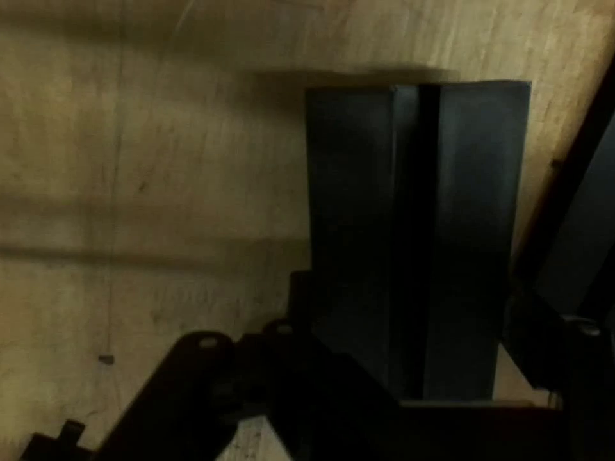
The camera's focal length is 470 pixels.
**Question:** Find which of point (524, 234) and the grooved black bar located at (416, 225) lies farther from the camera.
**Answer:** It would be point (524, 234).

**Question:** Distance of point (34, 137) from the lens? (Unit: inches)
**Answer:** Looks like 6.5 in.

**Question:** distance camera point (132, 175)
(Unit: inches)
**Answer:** It's about 6.8 in away.

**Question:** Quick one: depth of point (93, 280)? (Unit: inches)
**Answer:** The camera is 7.3 in from point (93, 280).

